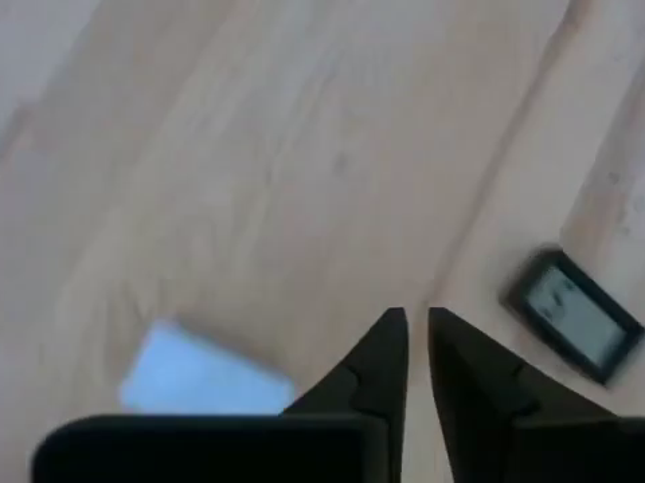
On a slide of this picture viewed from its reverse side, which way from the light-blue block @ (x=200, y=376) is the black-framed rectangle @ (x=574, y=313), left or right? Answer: left
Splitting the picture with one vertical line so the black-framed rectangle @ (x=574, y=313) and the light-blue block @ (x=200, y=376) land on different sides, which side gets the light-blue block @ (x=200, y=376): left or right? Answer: left
